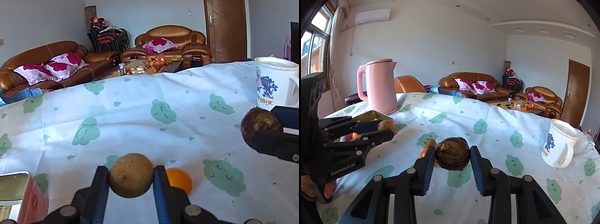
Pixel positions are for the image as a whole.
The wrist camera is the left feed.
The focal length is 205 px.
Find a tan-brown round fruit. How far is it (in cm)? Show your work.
Position in the image: (131, 175)
Edges: (129, 198), (132, 152)
Size in pixels = √((132 - 129)² + (198 - 152)²) = 46 px
True size ≈ 2.6 cm
Depth = focal length · true size / size in pixels = 205 · 2.6 / 46 = 11.6 cm
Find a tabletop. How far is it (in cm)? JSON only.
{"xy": [170, 106], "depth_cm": 39.1}
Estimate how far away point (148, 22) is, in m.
3.954
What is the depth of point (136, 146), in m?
0.297
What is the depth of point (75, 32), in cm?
386.6
